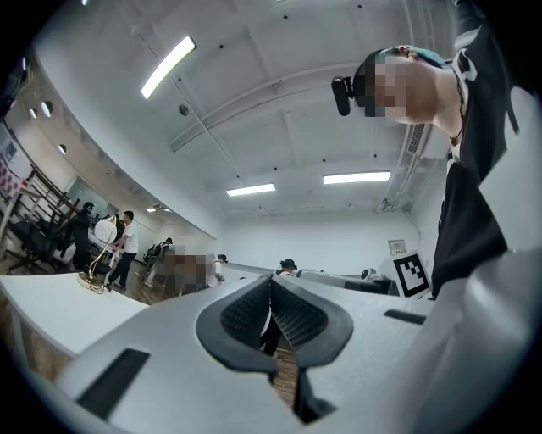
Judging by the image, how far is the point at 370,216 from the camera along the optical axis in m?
2.857

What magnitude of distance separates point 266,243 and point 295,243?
0.840 meters

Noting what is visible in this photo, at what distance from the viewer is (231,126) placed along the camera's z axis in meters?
2.048

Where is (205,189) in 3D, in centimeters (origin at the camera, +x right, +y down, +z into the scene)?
(-200.1, -80.4, 369.1)

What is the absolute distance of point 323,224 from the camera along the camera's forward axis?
10.701ft

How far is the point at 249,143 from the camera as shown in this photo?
242.7 cm

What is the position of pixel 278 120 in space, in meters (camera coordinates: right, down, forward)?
(0.150, -1.661, 1.941)

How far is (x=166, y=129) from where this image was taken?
2.225 metres

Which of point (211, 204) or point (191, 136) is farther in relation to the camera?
point (211, 204)

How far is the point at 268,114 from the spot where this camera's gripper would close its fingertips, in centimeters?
252.2

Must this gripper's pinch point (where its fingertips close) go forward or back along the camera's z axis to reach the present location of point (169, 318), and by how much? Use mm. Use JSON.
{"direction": "back", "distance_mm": 50}

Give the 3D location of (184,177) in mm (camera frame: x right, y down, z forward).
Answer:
(-2303, -1017, 2998)

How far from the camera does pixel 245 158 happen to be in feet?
9.004

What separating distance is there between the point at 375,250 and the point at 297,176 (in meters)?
2.578

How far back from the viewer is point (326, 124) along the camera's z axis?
5.916ft

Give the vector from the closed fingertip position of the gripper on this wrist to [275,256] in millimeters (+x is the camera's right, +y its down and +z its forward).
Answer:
(151, 1045, 3190)

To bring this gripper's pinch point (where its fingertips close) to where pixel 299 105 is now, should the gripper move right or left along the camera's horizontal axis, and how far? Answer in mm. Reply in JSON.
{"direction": "right", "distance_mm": 469}

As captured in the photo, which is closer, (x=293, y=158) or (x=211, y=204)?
(x=293, y=158)

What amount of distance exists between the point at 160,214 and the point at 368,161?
857.5cm

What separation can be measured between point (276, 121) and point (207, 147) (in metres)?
1.726

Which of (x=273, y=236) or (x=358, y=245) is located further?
(x=273, y=236)

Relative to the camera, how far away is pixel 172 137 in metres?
2.428

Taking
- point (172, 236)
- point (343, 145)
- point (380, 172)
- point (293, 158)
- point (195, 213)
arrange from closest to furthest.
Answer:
point (380, 172), point (343, 145), point (293, 158), point (195, 213), point (172, 236)

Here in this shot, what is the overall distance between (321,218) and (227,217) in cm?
322.2

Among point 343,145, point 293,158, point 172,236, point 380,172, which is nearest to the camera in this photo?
point 380,172

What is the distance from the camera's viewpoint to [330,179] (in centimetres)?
203.5

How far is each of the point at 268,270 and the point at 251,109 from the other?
139.07 inches
